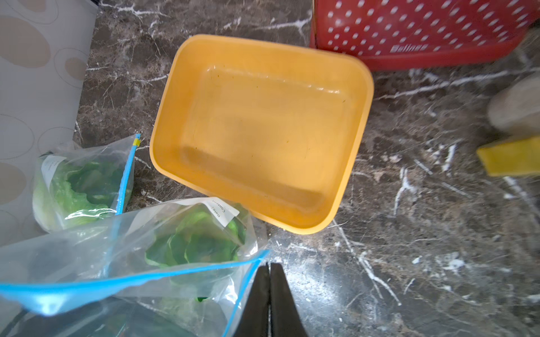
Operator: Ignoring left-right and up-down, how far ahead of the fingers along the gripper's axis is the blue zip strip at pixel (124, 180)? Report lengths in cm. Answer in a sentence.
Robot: The approach-axis offset between the TCP and the blue zip strip at pixel (124, 180) is 24.5 centimeters.
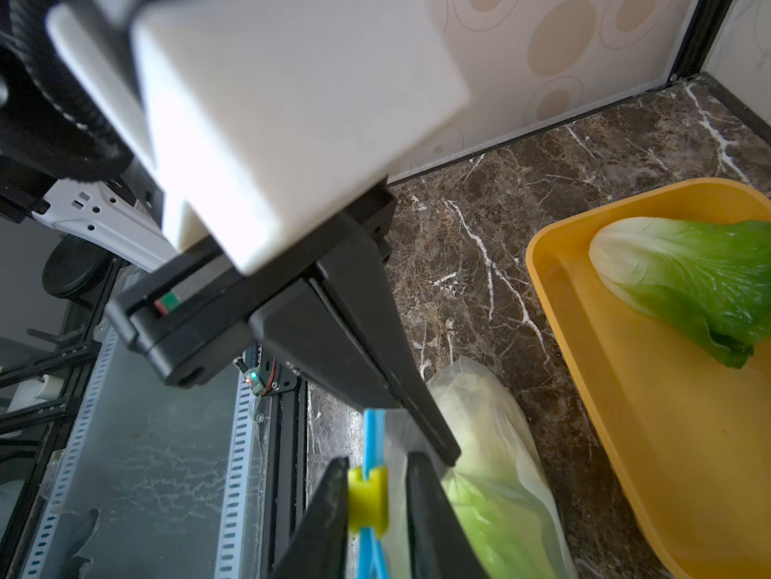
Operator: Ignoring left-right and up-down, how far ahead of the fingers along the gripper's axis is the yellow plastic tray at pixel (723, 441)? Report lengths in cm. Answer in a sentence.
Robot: The approach-axis offset between the TCP and the yellow plastic tray at pixel (723, 441) is 16.3 centimeters.
